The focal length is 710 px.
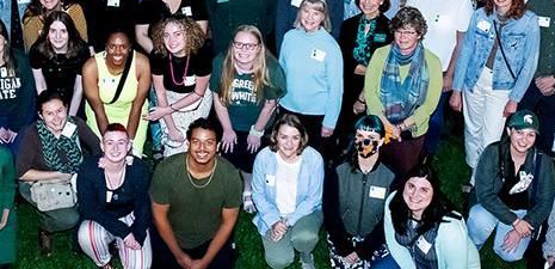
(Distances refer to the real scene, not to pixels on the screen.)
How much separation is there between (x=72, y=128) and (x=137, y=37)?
3.31 ft

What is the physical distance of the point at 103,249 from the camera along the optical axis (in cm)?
410

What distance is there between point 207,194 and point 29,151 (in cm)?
117

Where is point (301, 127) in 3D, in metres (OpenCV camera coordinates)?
(0.13, -0.04, 3.99)

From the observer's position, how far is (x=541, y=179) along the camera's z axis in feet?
13.8

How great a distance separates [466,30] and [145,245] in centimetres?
255

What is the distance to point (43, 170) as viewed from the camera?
14.2ft

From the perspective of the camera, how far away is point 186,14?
4.88m

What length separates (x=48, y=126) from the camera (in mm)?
4155

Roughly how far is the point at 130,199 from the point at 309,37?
1494 mm

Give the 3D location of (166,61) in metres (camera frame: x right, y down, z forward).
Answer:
(-0.72, -0.47, 4.55)

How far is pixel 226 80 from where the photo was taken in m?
4.47

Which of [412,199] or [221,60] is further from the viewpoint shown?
[221,60]

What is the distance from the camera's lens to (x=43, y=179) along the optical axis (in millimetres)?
4301

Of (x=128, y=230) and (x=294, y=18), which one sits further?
(x=294, y=18)

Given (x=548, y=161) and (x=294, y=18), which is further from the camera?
(x=294, y=18)

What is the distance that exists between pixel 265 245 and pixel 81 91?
1.56 m

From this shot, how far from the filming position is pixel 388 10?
4.90m

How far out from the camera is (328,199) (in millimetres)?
4177

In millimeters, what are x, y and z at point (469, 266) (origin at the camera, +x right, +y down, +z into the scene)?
(994, 677, 3823)

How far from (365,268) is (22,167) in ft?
7.07
